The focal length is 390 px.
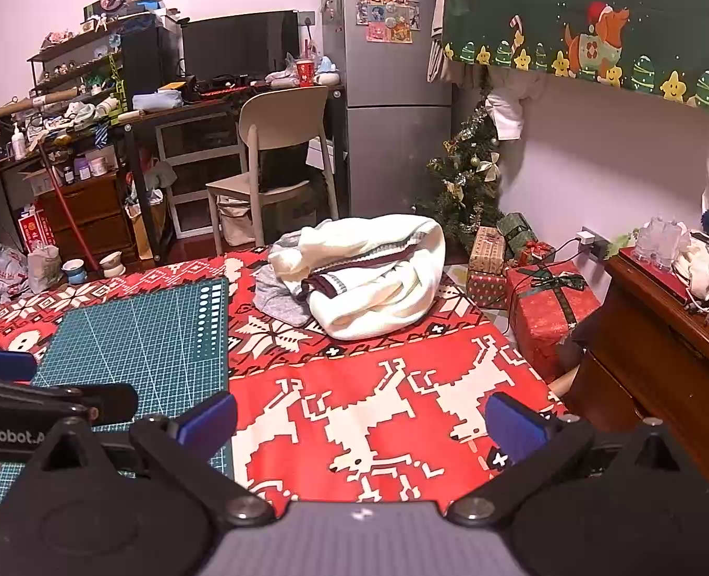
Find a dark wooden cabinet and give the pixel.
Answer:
(679, 354)

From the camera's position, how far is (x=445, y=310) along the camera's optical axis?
48.0 centimetres

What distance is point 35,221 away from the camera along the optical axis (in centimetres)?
154.3

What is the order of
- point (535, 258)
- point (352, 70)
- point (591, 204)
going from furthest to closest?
point (352, 70), point (535, 258), point (591, 204)

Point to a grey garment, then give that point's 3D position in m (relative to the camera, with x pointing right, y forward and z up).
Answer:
(280, 299), at (-0.097, 0.501, -0.015)

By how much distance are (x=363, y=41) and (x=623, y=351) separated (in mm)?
1465

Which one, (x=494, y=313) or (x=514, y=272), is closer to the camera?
(x=514, y=272)

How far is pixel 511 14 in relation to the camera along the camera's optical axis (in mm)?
919

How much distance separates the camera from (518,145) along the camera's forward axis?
1.334 metres

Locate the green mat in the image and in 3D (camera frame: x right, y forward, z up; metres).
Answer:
[142,344], at (-0.276, 0.446, -0.071)

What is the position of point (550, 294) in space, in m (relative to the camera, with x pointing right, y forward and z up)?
(0.538, 0.970, -0.014)

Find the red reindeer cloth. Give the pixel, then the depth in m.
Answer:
[366, 417], 0.344 m

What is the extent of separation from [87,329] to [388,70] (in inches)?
59.07

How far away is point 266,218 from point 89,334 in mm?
850

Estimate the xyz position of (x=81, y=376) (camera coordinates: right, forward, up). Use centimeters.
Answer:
(-34.6, 39.0, -10.8)

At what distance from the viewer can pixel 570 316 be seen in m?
0.874

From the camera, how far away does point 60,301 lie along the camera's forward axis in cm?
54.6

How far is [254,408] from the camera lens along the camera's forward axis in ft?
1.166

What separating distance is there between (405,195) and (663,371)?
1442mm

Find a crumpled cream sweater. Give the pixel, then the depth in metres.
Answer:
(376, 281), 0.456 metres

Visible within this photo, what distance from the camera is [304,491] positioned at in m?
0.278

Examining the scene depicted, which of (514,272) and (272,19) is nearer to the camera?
(514,272)
